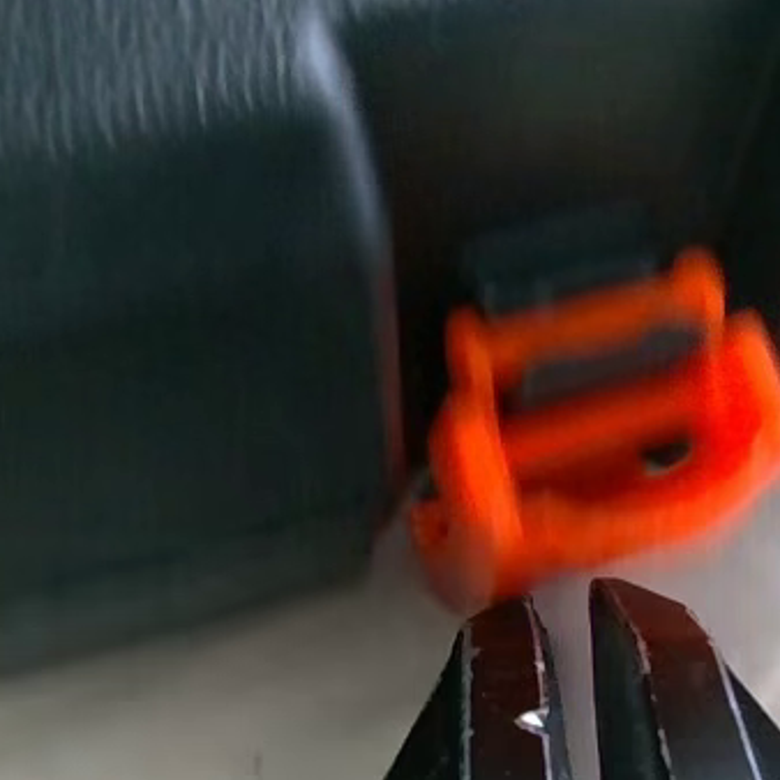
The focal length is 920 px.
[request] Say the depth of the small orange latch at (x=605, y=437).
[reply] 8.0 cm
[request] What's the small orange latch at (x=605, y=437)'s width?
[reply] 3.2 cm
